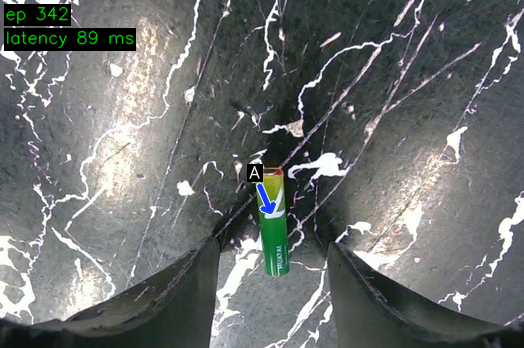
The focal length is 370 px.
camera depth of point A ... 13.5 cm
